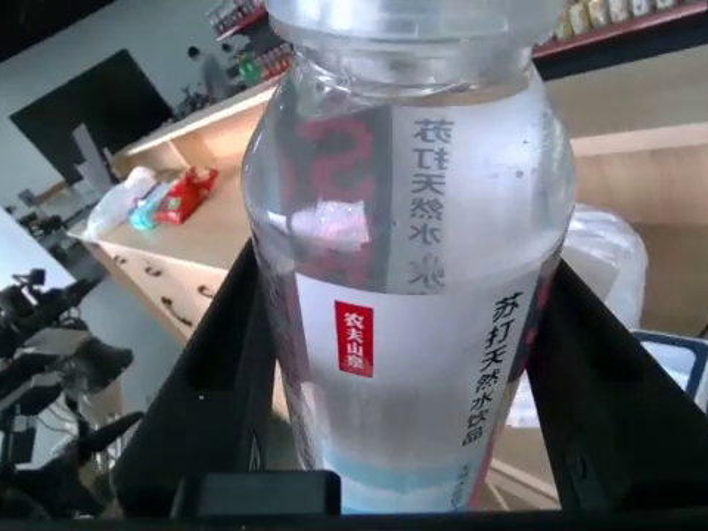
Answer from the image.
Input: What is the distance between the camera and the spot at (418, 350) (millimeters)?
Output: 84
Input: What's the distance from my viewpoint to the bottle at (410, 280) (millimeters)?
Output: 76
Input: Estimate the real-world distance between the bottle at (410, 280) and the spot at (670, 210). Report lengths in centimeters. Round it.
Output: 80
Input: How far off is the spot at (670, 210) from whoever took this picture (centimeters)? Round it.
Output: 72
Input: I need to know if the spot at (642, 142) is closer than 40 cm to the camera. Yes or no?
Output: No.
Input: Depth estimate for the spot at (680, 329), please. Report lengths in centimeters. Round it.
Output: 62
